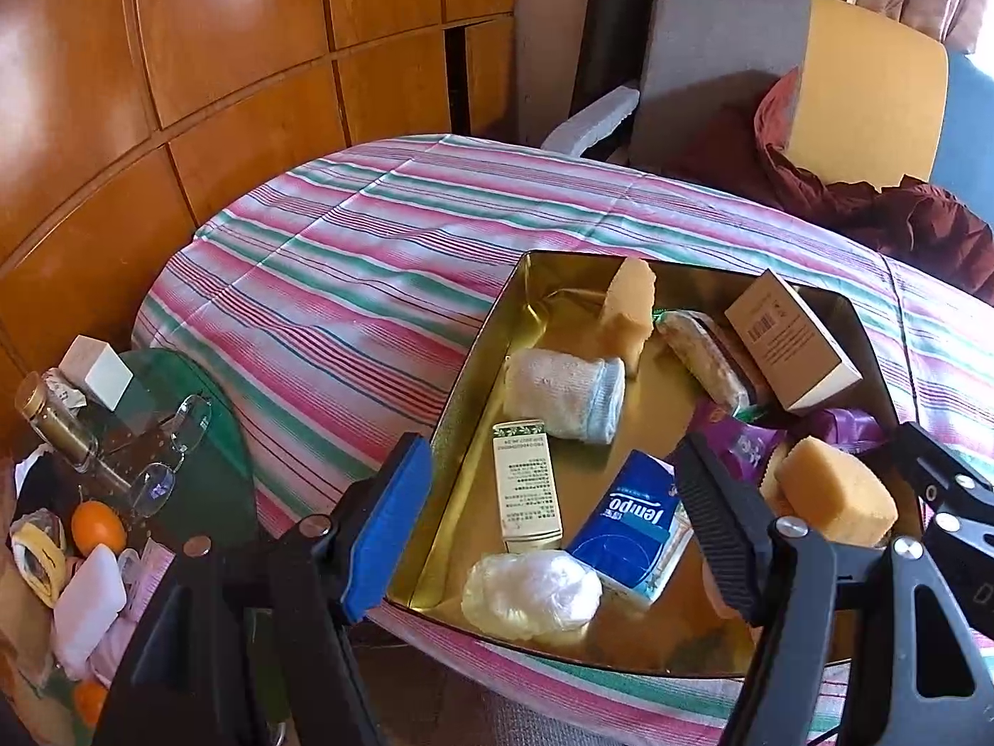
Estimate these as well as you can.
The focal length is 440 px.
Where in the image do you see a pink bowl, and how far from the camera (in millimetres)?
Not visible
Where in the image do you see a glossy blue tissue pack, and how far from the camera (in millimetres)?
(627, 528), 200 millimeters
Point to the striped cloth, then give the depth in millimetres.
(336, 266), 414 millimeters
